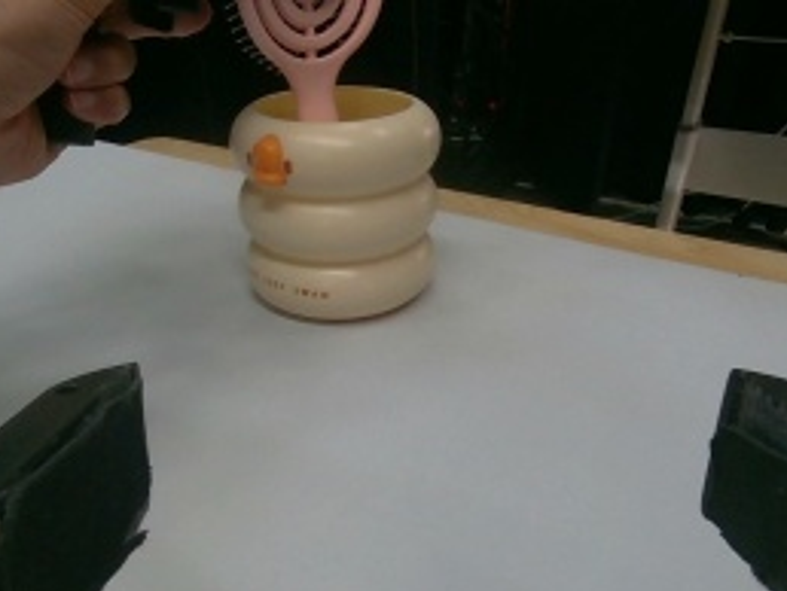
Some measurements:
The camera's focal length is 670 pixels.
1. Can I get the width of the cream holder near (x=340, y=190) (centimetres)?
~9.6 centimetres.
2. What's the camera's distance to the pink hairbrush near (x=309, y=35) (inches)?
~11.2 inches.
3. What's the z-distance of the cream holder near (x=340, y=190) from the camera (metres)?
~0.299 metres.
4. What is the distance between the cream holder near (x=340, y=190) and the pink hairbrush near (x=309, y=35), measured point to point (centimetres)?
~6.7 centimetres.
